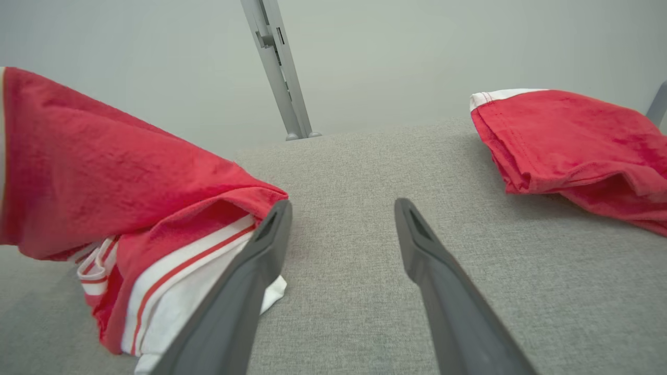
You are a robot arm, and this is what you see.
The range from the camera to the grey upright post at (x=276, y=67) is 63.5 centimetres.
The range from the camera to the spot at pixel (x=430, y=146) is 31.9 centimetres.
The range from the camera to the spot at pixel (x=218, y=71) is 64.8 centimetres.
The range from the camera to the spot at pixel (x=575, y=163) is 18.3 centimetres.
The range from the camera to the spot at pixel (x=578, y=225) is 19.3 centimetres.
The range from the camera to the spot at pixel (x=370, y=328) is 16.7 centimetres.
